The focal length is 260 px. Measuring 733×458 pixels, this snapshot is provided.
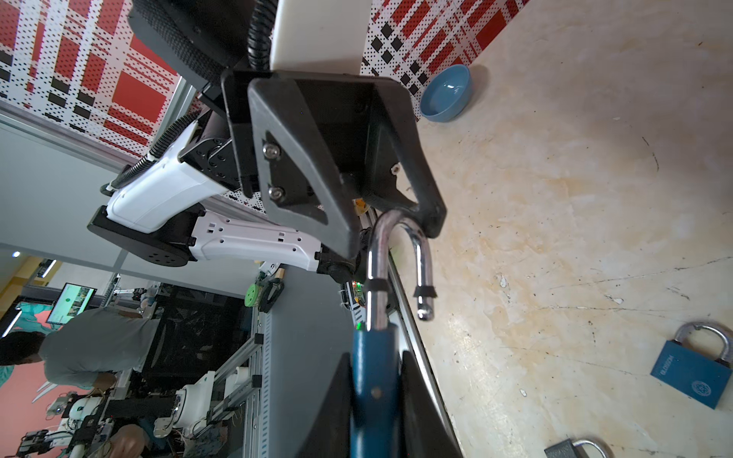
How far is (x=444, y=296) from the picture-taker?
1.373 feet

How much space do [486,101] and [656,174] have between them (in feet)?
0.950

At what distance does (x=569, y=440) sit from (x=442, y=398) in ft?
0.490

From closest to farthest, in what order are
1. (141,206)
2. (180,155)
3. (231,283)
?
(180,155)
(141,206)
(231,283)

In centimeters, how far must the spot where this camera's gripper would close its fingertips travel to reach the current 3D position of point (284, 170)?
9.3

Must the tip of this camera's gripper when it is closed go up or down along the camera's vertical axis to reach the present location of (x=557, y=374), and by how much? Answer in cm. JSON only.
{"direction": "down", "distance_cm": 11.0}

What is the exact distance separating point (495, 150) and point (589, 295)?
0.829ft

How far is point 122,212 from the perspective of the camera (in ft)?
1.011

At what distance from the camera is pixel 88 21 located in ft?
1.418

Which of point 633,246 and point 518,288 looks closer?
point 633,246

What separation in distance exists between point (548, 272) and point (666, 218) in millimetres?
122

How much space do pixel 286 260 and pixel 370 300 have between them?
1.246ft

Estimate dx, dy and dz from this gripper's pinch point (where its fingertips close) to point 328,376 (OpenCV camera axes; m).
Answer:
(-0.087, 0.246, 0.437)

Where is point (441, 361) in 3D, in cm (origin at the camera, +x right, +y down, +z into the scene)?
(10.5, 19.4, 38.6)

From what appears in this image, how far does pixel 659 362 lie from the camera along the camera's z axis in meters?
0.234

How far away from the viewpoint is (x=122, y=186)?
0.314m

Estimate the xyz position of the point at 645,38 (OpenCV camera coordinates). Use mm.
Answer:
(370, -235, 345)

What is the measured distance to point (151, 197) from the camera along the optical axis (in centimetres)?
29.1

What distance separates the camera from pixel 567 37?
0.428 metres

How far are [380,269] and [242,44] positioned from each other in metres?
0.168

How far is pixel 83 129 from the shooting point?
0.529 metres

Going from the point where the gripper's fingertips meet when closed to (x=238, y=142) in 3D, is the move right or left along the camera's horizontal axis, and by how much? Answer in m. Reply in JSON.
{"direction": "left", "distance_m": 0.067}

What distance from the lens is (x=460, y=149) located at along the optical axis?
505 millimetres

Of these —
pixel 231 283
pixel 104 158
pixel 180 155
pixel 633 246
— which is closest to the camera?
pixel 180 155

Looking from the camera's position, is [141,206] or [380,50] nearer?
[141,206]

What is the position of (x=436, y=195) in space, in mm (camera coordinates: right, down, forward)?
(27, -11, 105)
